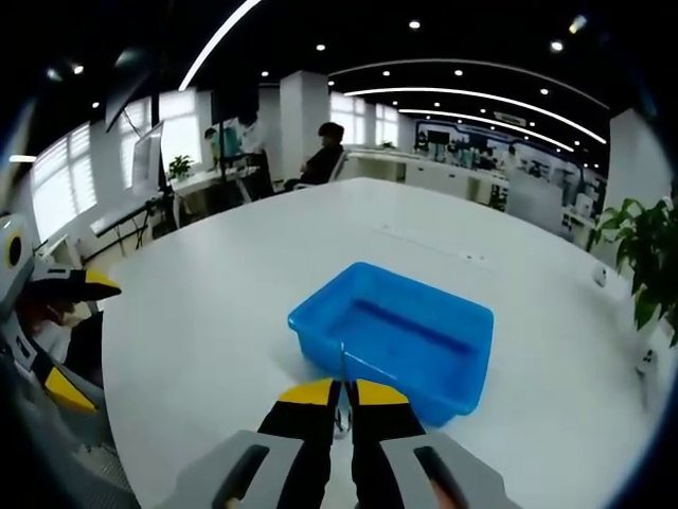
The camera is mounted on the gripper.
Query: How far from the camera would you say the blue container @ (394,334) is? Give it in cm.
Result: 23.3 centimetres.
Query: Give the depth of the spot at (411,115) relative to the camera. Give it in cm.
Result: 456.0 centimetres.
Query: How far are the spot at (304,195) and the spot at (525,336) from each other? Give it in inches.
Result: 29.0 inches.
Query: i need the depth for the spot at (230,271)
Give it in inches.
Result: 13.4 inches.
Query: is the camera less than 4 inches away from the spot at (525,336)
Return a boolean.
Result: False
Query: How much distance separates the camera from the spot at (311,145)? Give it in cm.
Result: 343.7 centimetres.
